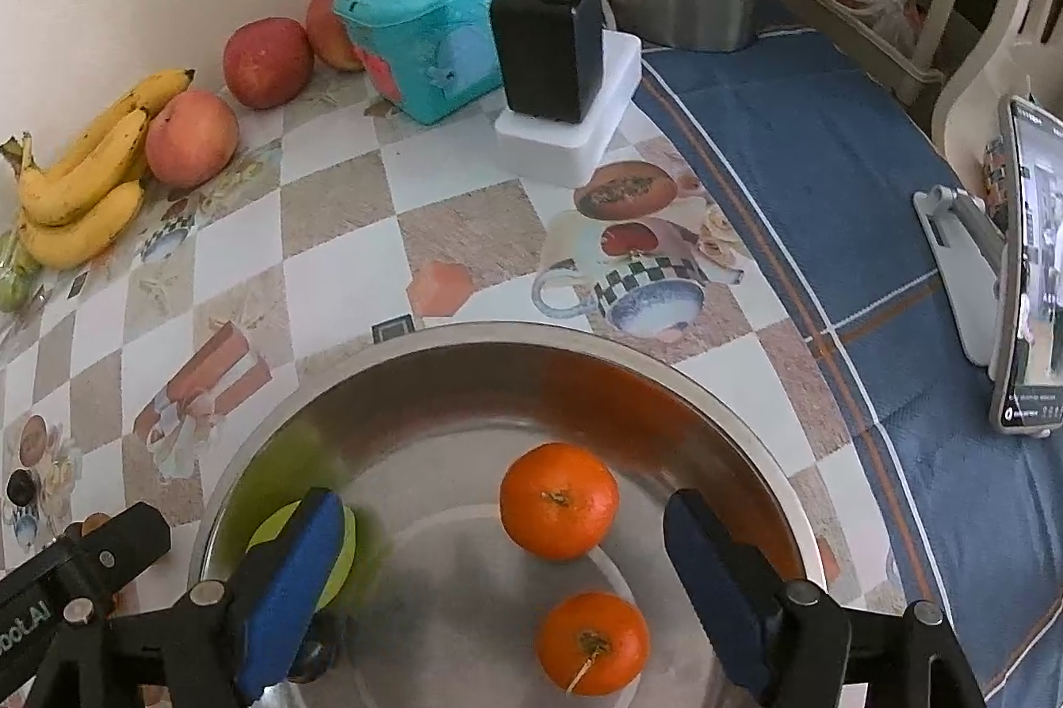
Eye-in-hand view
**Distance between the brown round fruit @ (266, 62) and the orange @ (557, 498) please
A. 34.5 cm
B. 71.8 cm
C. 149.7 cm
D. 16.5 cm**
A

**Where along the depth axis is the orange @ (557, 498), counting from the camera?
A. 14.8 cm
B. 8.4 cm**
A

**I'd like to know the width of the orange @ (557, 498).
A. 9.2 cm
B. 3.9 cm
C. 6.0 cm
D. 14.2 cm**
B

